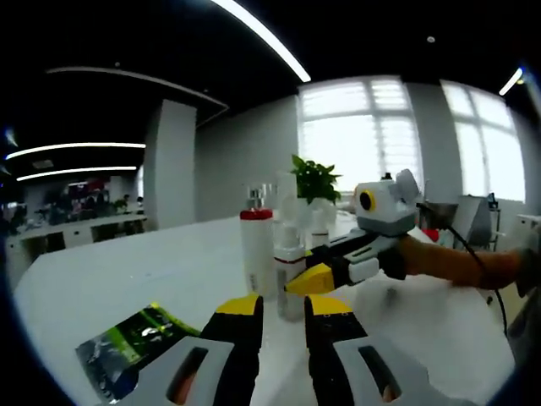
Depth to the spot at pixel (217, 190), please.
~10.9 ft

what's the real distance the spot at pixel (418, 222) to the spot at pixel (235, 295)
~7.4 ft

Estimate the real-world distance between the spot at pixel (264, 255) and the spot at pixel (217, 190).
~11.0 ft

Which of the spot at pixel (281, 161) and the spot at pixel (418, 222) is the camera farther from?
the spot at pixel (281, 161)

